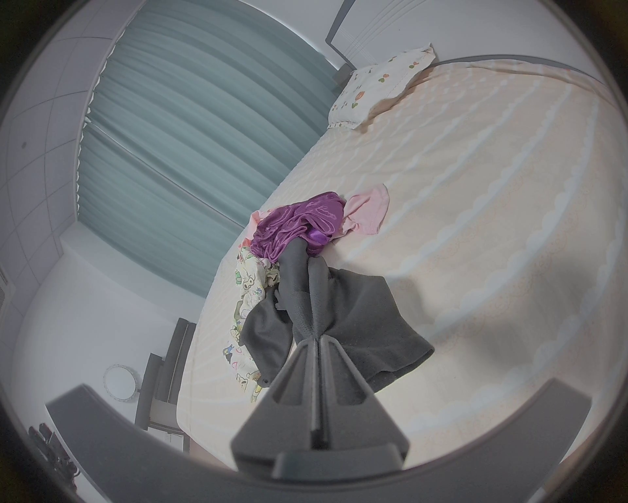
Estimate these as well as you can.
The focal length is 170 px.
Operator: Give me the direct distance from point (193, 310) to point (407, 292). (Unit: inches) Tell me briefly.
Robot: The real-world distance between point (193, 310) and point (407, 292) is approximately 117.4 in.
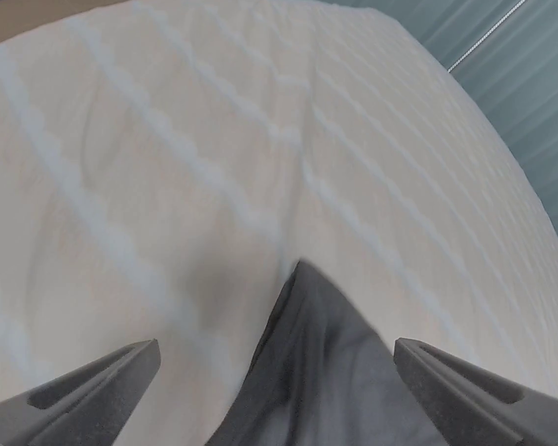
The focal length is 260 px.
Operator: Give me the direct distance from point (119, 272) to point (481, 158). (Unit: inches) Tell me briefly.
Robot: The real-world distance between point (119, 272) and point (481, 158) is approximately 25.9 in.
